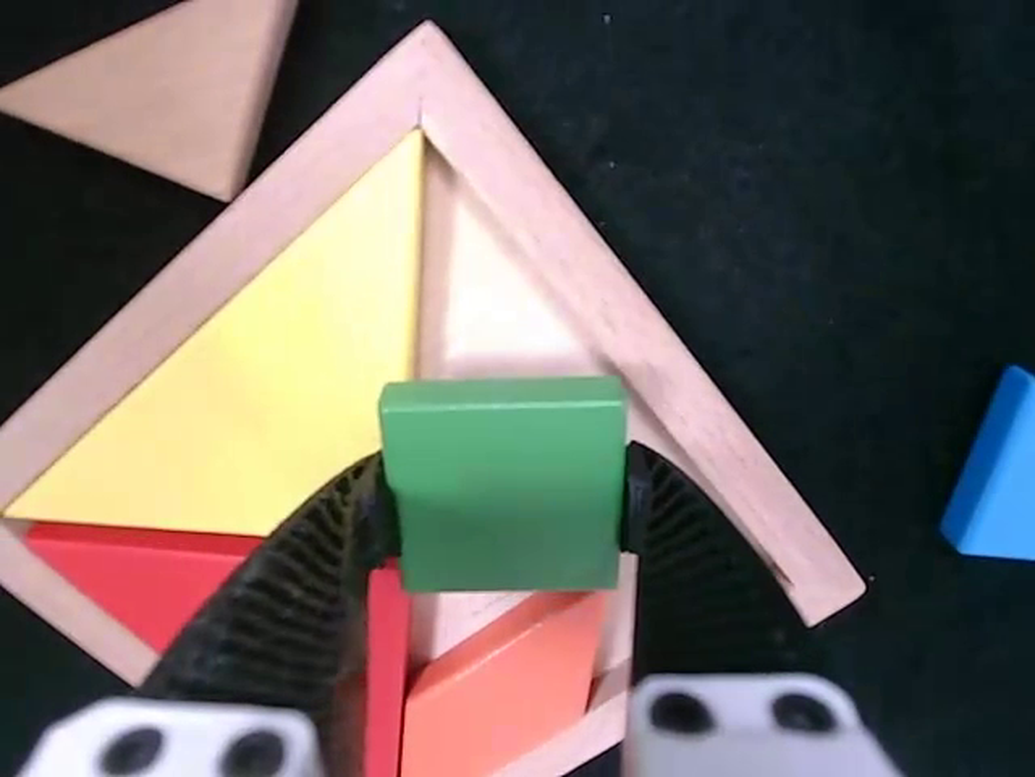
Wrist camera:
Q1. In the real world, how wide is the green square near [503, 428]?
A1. 41 mm.

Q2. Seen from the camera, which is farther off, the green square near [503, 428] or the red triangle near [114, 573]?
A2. The red triangle.

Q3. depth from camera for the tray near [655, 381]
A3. 124 mm.

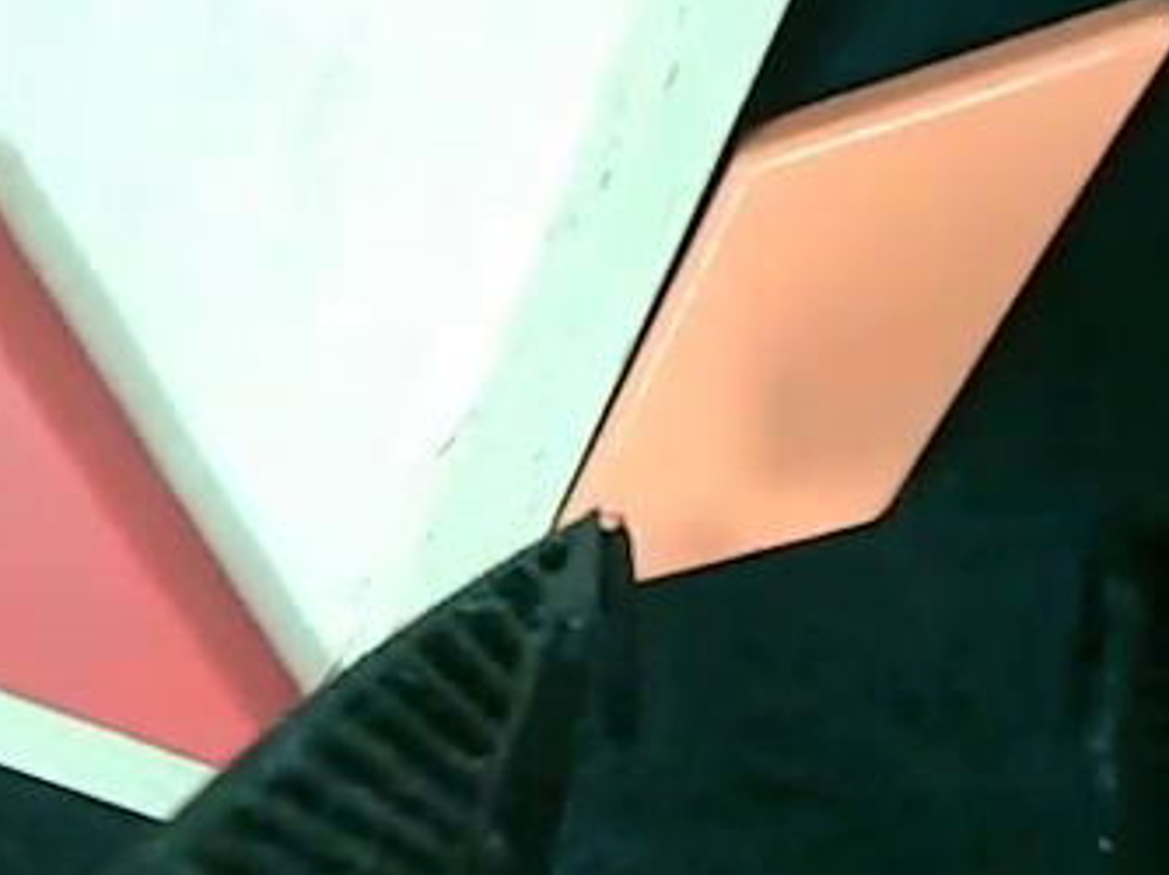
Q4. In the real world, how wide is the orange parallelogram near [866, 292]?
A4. 26 mm.

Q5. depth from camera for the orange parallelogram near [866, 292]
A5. 132 mm.

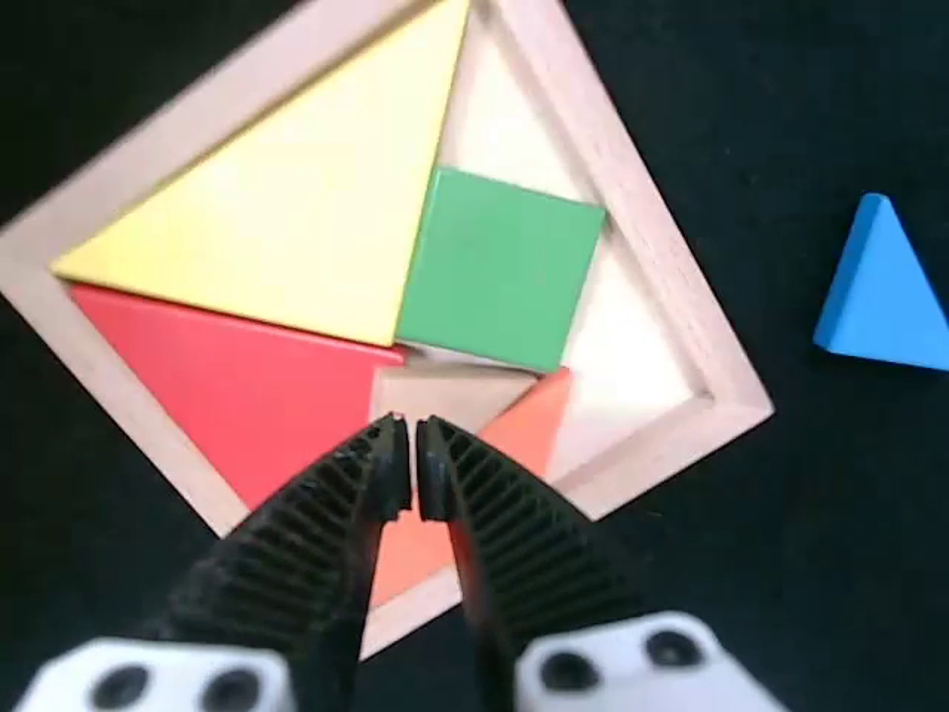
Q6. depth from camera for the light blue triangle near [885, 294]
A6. 145 mm.

